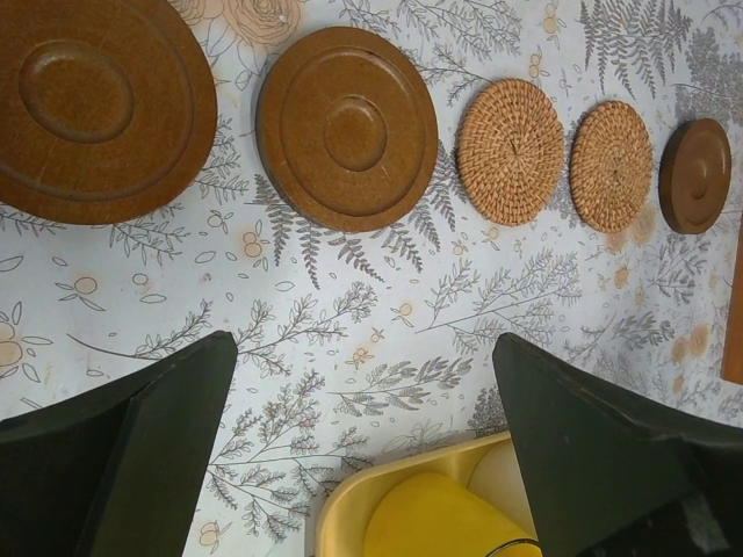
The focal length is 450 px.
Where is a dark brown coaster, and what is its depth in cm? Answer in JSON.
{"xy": [694, 165], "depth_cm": 42.2}
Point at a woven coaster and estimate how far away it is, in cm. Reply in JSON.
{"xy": [512, 142], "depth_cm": 31.0}
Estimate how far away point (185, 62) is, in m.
0.20
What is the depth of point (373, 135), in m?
0.26
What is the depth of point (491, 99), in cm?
29.6
